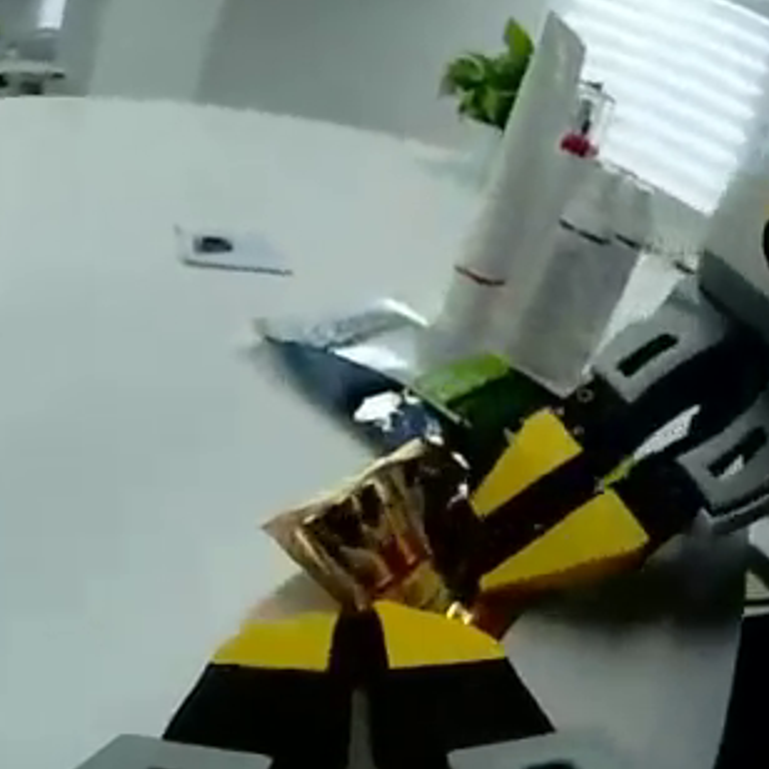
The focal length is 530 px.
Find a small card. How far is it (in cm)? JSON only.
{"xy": [205, 245], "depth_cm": 31.3}
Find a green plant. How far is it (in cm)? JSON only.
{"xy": [478, 78], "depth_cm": 100.8}
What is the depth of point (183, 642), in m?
0.106
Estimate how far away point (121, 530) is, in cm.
12.7
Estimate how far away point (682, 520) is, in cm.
12.9
